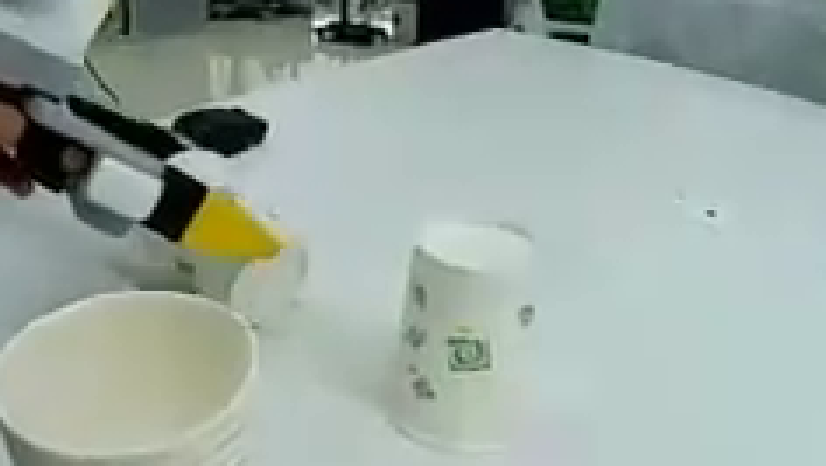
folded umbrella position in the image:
No folded umbrella in view.
